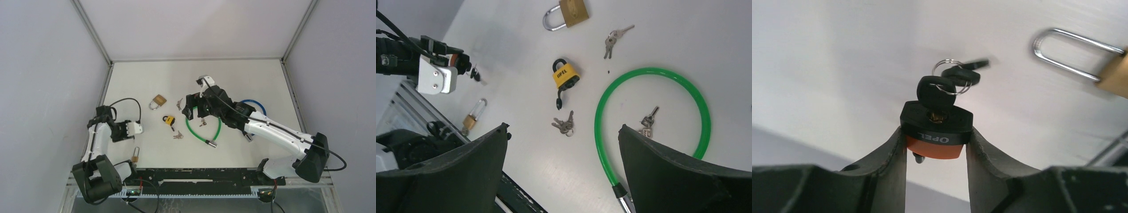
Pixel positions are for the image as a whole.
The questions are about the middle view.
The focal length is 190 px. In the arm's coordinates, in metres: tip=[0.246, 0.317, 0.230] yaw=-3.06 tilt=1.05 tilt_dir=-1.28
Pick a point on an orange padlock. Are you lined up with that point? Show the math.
Orange padlock: pixel (455, 59)
Spot straight below the gripper: (604, 128)
Error right in the picture ≈ -0.309 m
Error up in the picture ≈ 0.149 m
Picture right, in the arm's axes = (cos(yaw), sin(yaw)) = (cos(-3.06), sin(-3.06)) = (-0.997, -0.082)
Picture up, in the arm's axes = (-sin(yaw), cos(yaw)) = (0.082, -0.997)
Move = error right × picture right + error up × picture up = -0.309 × (-0.997, -0.082) + 0.149 × (0.082, -0.997) = (0.320, -0.123) m
New position = tip + move = (0.246, 0.317) + (0.320, -0.123) = (0.566, 0.194) m
Length of the move = √(0.320² + (-0.123)²) = 0.343 m
Lined up (within 0.02 m)? 0.343 ≥ 0.02, so no
